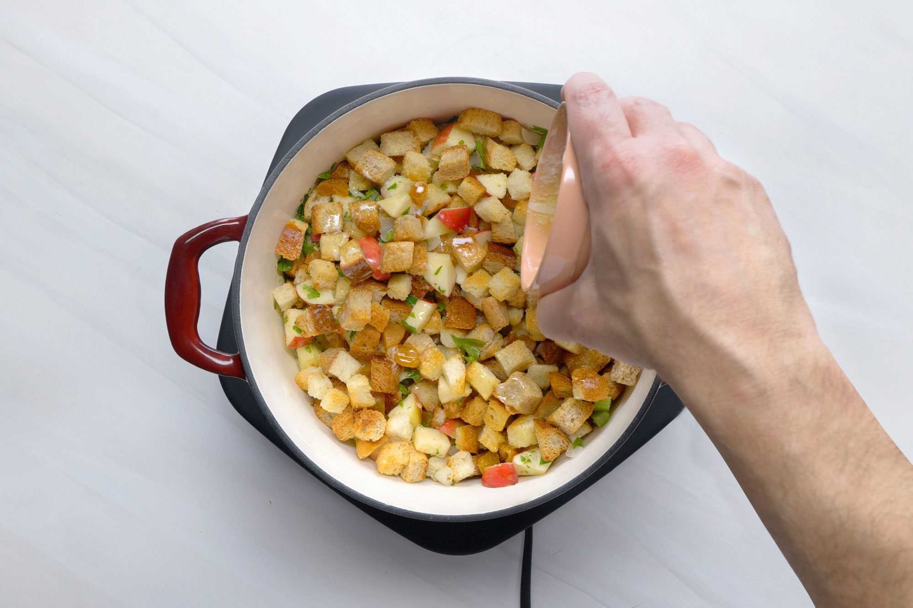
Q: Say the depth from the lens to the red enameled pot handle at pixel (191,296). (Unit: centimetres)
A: 49.1
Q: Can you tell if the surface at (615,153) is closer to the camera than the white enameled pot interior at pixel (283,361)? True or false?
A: true
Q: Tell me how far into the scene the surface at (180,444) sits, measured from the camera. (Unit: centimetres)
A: 60.7
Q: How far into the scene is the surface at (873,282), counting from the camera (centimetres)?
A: 59.3
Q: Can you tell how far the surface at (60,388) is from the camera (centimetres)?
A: 61.7
